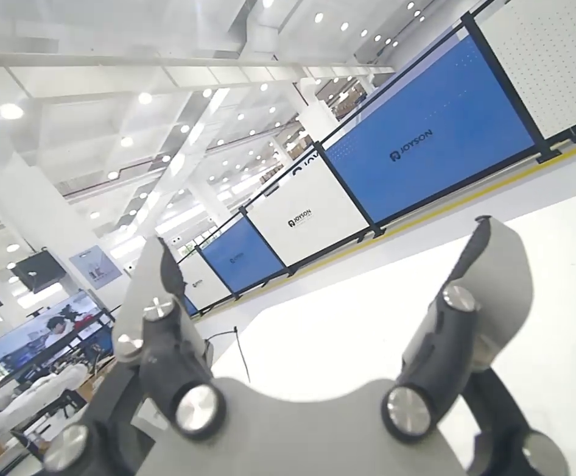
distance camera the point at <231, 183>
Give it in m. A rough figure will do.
7.25 metres
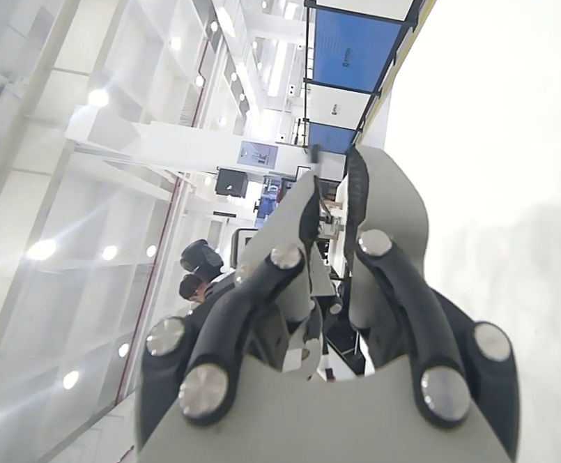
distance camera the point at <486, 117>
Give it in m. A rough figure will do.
0.24 metres
